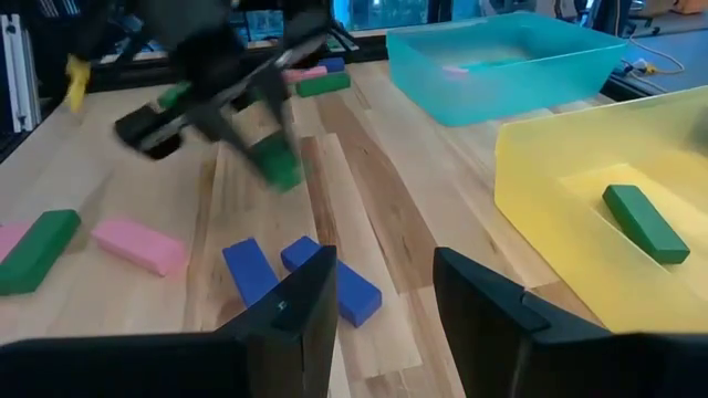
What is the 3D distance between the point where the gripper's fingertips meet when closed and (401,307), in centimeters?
13.7

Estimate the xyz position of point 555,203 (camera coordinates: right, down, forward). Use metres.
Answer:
(0.123, 0.001, 0.230)

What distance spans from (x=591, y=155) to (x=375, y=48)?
391 millimetres

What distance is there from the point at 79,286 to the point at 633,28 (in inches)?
175.35

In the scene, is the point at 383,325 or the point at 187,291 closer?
the point at 383,325

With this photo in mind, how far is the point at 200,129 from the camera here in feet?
0.901

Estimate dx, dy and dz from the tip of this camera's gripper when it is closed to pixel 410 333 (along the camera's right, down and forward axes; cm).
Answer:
(1.9, 6.2, 11.3)

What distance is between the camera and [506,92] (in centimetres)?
40.7

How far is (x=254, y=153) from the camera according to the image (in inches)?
10.87

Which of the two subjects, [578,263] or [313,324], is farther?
[578,263]

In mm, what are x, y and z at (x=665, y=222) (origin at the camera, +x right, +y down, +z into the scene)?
(224, 16, 265)

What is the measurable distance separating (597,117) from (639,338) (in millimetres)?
322

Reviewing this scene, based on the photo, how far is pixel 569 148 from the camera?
12.27 inches

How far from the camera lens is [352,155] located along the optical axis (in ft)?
1.241

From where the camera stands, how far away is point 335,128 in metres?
0.424

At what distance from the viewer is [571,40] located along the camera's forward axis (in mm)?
504

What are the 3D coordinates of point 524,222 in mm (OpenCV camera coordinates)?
(121, 16, 270)

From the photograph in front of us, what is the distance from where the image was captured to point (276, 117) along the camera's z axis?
0.921ft

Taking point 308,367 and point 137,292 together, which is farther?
point 137,292

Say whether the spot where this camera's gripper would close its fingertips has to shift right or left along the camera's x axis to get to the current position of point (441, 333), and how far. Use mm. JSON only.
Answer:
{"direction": "right", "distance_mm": 38}

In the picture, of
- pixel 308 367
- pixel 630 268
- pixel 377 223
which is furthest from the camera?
pixel 377 223

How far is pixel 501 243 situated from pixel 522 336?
0.229 m

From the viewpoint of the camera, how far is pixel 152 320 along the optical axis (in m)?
0.233

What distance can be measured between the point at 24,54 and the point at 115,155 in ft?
0.714

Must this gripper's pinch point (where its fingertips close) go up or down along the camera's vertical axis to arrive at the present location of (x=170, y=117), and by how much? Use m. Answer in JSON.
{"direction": "up", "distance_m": 0.081}

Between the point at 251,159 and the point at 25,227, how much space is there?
19.1 centimetres

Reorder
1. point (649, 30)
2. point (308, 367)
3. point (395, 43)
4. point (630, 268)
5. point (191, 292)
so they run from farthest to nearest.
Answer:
point (649, 30) → point (395, 43) → point (191, 292) → point (630, 268) → point (308, 367)
